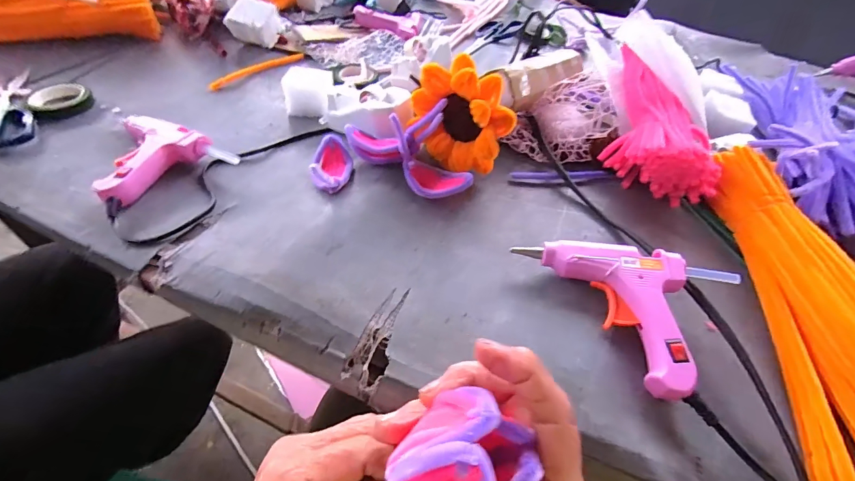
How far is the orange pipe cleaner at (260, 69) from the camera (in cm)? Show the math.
Endpoints: (208, 87), (303, 53)
Physical size ≈ 14.0 cm
Apparent size = sqrt((303 - 208)^2 + (87 - 53)^2) = 101 px
Focal length ≈ 390 px
Distance = focal length * physical size / apparent size = 390 * 14.0 / 101 = 54.1 cm
